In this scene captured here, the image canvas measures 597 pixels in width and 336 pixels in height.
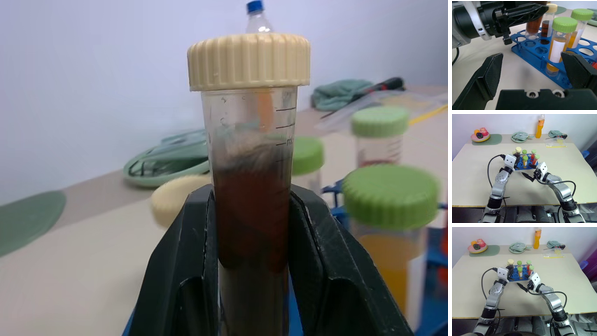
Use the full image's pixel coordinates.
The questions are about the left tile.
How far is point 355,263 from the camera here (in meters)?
0.059

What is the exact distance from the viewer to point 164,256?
2.49 inches

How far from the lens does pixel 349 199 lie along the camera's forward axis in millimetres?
116

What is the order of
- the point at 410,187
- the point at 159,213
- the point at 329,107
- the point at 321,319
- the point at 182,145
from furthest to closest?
the point at 329,107
the point at 182,145
the point at 159,213
the point at 410,187
the point at 321,319

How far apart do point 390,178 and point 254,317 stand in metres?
0.080

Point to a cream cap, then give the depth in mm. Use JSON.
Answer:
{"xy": [249, 63], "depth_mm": 64}

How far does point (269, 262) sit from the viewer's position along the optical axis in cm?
8.1

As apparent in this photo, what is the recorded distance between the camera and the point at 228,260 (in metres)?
0.084

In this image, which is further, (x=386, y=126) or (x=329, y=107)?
(x=329, y=107)

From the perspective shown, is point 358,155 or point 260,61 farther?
point 358,155

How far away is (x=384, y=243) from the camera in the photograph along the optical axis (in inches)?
4.37

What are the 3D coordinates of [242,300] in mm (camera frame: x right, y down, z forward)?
(6, 41, 86)

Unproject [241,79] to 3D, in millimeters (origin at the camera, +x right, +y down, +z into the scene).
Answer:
(4, -21, 65)

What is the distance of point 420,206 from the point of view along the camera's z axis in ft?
0.335

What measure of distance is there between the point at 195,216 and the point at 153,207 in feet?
0.247

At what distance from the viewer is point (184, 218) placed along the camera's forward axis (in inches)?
2.89

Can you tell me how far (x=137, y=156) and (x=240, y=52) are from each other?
0.542 m
